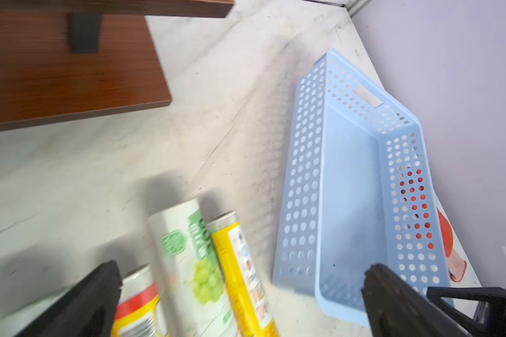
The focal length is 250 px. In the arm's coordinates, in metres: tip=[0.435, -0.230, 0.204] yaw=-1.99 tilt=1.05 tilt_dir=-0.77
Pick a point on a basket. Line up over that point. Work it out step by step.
Basket: at (358, 218)
Where the gripper would land: (153, 278)
Gap right in the image: about 0.320 m
Gap up in the image: about 0.079 m
Image right, in the arm's axes = (cos(yaw), sin(yaw)) = (cos(-1.99), sin(-1.99)) = (-0.407, -0.913)
Image up, in the arm's axes = (-sin(yaw), cos(yaw)) = (0.913, -0.407)
Move = gap right * image right + gap up * image up = 0.320 * (-0.407, -0.913) + 0.079 * (0.913, -0.407) = (-0.058, -0.324) m
Target = tip + move = (0.435, -0.230) + (-0.058, -0.324) = (0.377, -0.554) m
Distance to move = sqrt((-0.058)^2 + (-0.324)^2) = 0.329 m
Lined up before the move (within 0.02 m)? 0.329 >= 0.02, so no
